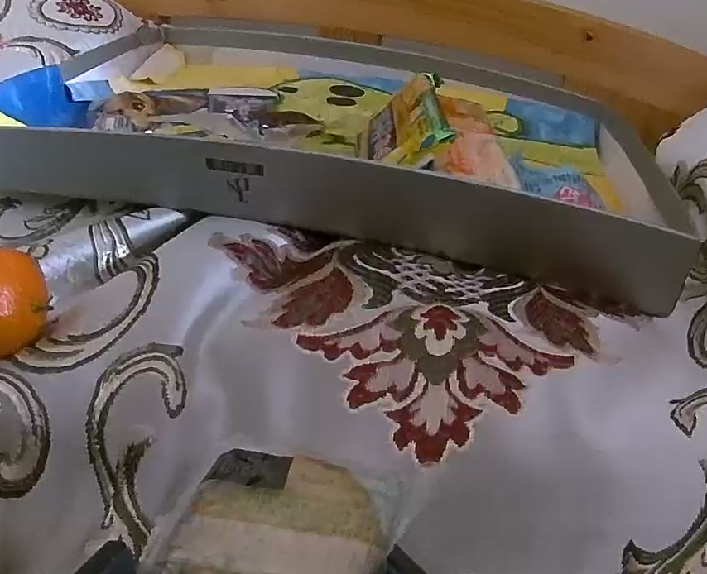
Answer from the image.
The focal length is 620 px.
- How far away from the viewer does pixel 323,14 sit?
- Approximately 453 millimeters.
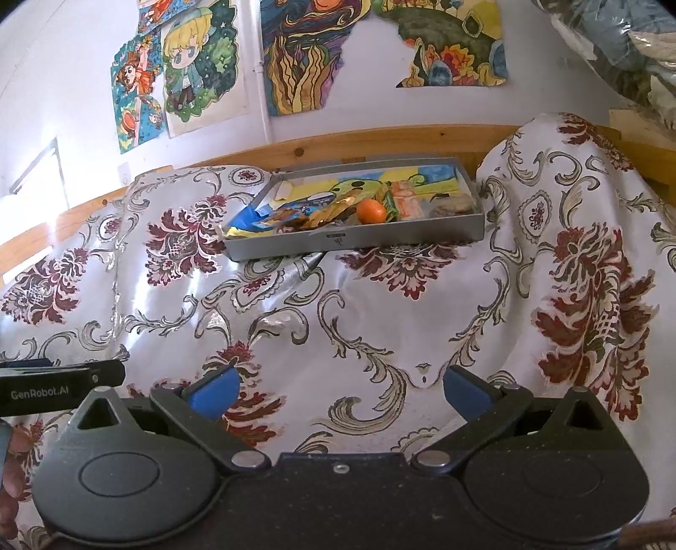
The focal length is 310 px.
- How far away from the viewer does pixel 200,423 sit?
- Approximately 67 millimeters.
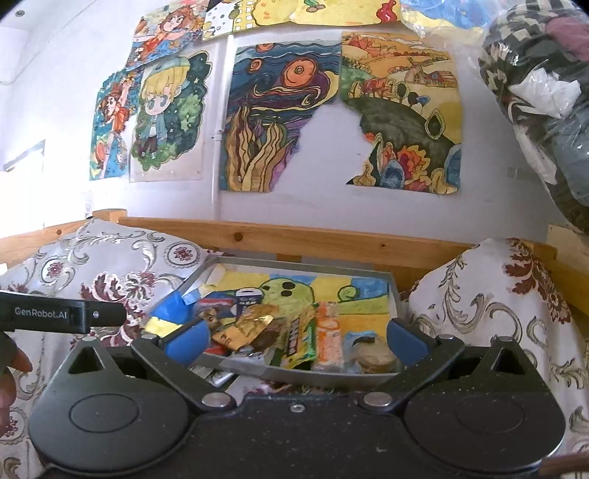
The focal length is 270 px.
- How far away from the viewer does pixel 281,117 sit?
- Approximately 540 millimeters.
